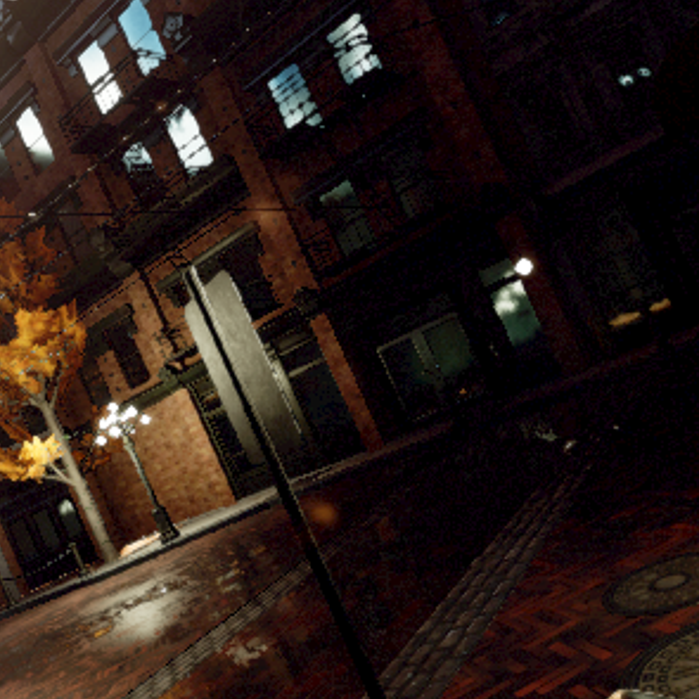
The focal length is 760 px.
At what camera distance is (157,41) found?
19.6 metres

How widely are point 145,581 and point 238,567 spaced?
3891 millimetres

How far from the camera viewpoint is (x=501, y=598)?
5224mm

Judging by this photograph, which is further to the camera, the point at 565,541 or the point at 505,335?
the point at 505,335

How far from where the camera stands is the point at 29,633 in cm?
1381

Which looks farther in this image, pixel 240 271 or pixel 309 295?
pixel 240 271

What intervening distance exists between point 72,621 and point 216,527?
4787 millimetres

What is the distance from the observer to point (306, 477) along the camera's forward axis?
62.7 ft

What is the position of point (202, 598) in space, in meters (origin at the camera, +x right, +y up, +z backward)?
(-1.98, -3.31, -9.77)

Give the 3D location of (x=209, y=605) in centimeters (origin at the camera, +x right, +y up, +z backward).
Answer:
(-176, -318, -911)

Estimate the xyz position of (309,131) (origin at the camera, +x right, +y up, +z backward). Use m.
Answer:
(-0.94, 4.59, -16.36)

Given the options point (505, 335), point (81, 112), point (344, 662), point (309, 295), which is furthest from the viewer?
point (81, 112)

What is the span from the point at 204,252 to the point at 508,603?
623 inches

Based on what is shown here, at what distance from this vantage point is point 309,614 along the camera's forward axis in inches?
269

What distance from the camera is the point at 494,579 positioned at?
18.6 ft

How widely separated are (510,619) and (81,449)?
67.2 feet

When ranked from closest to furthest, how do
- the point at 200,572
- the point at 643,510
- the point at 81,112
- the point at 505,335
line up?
the point at 643,510 < the point at 200,572 < the point at 505,335 < the point at 81,112

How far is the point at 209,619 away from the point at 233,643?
149cm

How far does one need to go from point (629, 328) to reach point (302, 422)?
26.1 feet

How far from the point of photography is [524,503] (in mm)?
7568

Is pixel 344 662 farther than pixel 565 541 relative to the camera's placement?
No

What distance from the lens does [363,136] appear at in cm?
1726

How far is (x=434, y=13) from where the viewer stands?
53.0 ft
